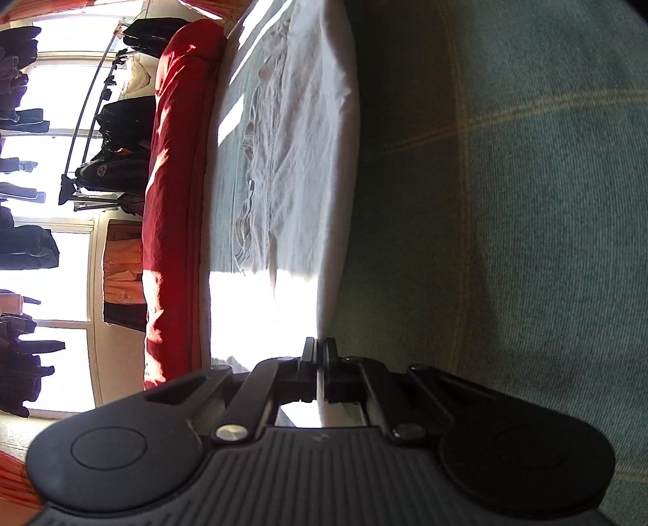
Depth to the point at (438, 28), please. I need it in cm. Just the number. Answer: 13.1
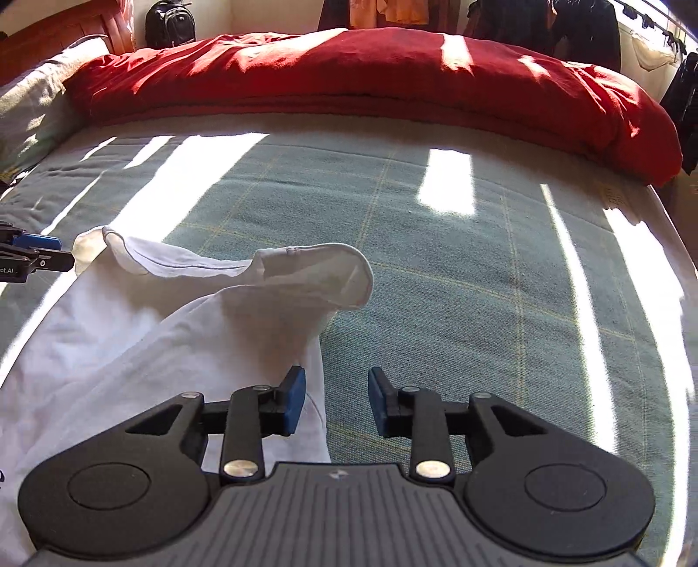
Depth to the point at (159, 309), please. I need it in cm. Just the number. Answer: 22.5
